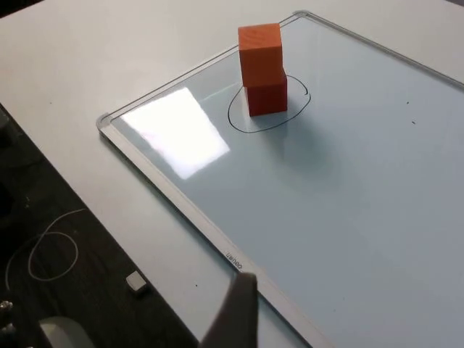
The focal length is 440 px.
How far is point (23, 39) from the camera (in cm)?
76.8
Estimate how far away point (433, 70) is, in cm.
60.8
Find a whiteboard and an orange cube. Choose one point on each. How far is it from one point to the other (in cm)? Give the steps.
Whiteboard: at (330, 197), depth ≈ 47.5 cm
Orange cube: at (259, 41), depth ≈ 50.4 cm
Difference in the image plane ≈ 19.2 cm
Depth difference = 50.4 − 47.5 = 2.9 cm
Straight-line distance = √(difference in the image plane² + depth difference²) = √(19.2² + 2.9²) = 19.4 cm
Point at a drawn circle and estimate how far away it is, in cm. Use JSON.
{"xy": [239, 117], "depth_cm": 57.8}
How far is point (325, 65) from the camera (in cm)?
63.8
